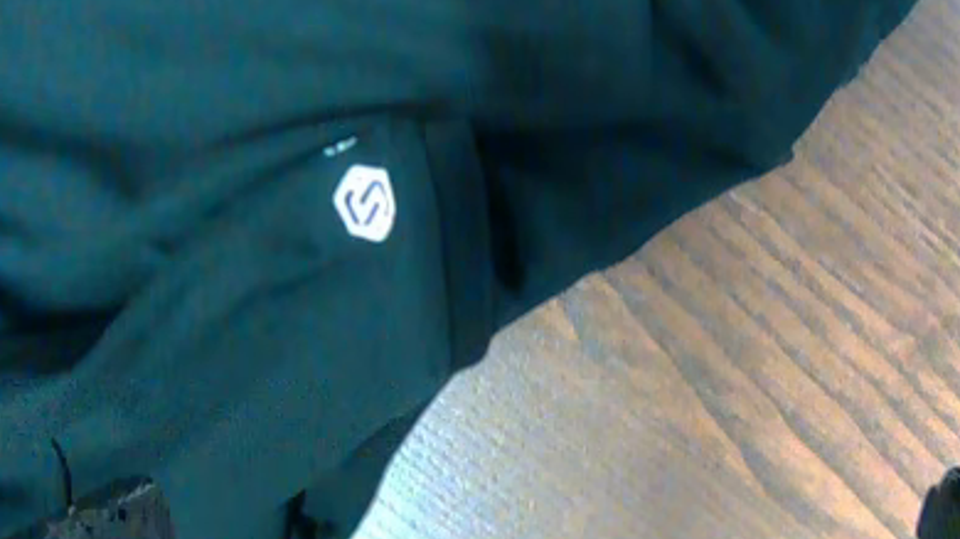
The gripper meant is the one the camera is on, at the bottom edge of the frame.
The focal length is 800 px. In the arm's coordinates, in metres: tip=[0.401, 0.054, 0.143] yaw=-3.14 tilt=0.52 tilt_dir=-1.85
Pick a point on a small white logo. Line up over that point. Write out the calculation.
Small white logo: pixel (365, 198)
Where the gripper would land: (473, 370)
Offset right in the image ~ -0.030 m
Offset up in the image ~ 0.047 m
Image right, in the arm's axes = (cos(yaw), sin(yaw)) = (cos(-3.14), sin(-3.14)) = (-1.000, -0.002)
Image up, in the arm's axes = (-sin(yaw), cos(yaw)) = (0.002, -1.000)
Move = offset right * image right + offset up * image up = -0.030 * (-1.000, -0.002) + 0.047 * (0.002, -1.000) = (0.030, -0.047) m
New position = tip + move = (0.401, 0.054) + (0.030, -0.047) = (0.431, 0.007) m
Distance to move = sqrt(0.030**2 + (-0.047)**2) = 0.056 m
Lined up to begin with (within 0.02 m)? 0.056 >= 0.02, so no
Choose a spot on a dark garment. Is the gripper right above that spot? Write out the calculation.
Dark garment: pixel (146, 1)
Where the gripper would land: (473, 370)
Offset right in the image ~ -0.097 m
Offset up in the image ~ 0.106 m
Image right, in the arm's axes = (cos(yaw), sin(yaw)) = (cos(-3.14), sin(-3.14)) = (-1.000, -0.002)
Image up, in the arm's axes = (-sin(yaw), cos(yaw)) = (0.002, -1.000)
Move = offset right * image right + offset up * image up = -0.097 * (-1.000, -0.002) + 0.106 * (0.002, -1.000) = (0.097, -0.106) m
New position = tip + move = (0.401, 0.054) + (0.097, -0.106) = (0.498, -0.052) m
Distance to move = sqrt(0.097**2 + (-0.106)**2) = 0.144 m
Lined up (within 0.02 m)? 0.144 >= 0.02, so no
